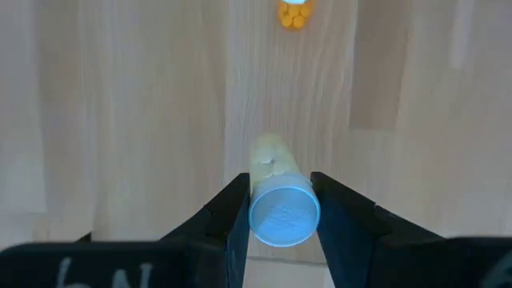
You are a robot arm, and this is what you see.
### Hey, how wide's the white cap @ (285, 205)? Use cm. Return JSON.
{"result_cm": 2.4}

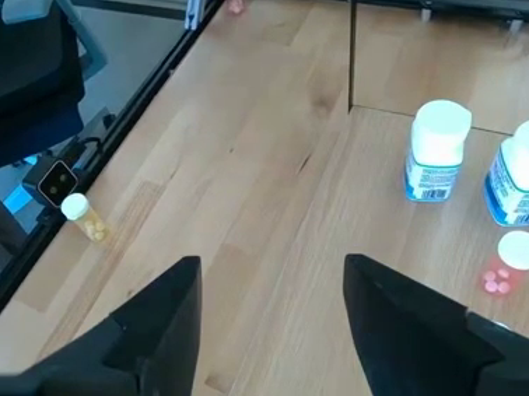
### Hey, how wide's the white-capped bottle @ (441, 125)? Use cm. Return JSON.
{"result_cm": 3.9}

